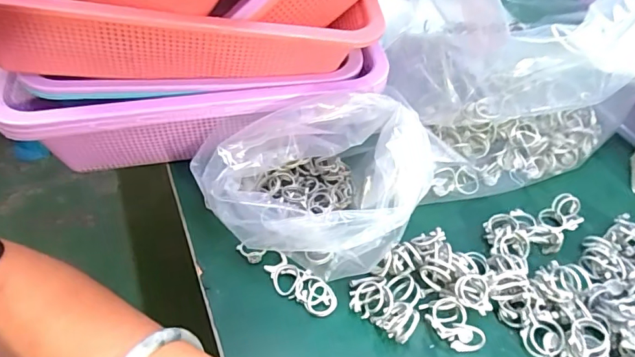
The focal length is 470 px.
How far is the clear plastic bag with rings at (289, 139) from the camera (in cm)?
34.2
